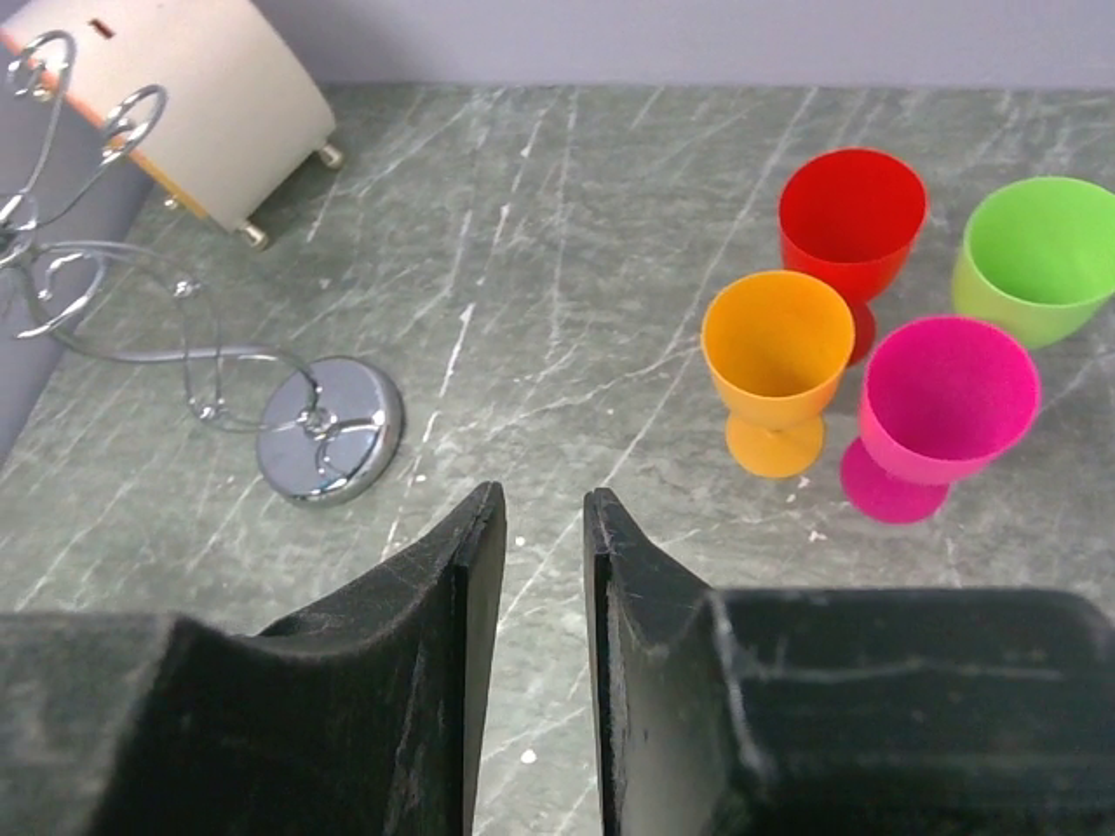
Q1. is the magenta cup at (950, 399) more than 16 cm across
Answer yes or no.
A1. No

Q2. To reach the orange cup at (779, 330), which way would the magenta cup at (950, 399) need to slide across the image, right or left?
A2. Left

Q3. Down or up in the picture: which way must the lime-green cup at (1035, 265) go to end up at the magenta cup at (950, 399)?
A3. Down

